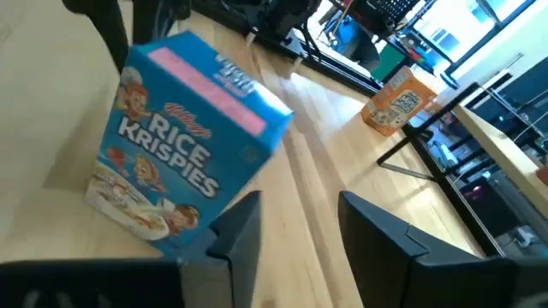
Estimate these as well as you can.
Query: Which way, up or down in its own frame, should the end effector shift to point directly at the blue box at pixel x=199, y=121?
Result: Up
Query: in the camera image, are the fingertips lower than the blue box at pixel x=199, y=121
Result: Yes
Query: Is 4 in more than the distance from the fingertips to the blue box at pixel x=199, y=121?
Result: Yes
